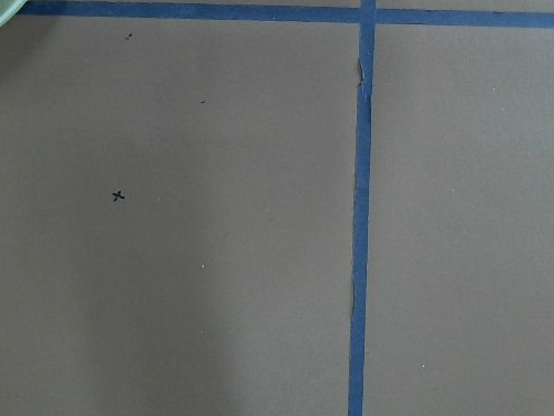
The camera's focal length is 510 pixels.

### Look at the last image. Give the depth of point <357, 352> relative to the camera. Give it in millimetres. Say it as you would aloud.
Three hundred sixty-two millimetres

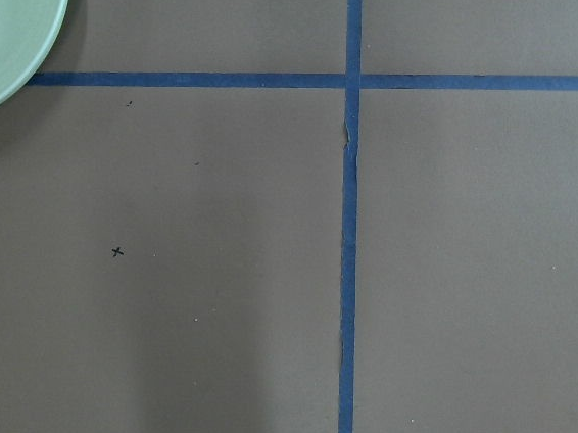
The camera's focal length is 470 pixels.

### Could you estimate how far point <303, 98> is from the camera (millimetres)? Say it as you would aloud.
Three hundred thirty-eight millimetres

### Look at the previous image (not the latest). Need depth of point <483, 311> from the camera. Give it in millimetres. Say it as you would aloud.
Three hundred sixty-one millimetres

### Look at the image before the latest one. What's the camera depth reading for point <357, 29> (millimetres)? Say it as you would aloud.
Three hundred forty-three millimetres

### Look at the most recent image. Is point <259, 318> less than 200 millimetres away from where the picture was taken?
No

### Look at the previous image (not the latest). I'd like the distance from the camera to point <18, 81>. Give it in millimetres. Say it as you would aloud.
Three hundred forty-two millimetres

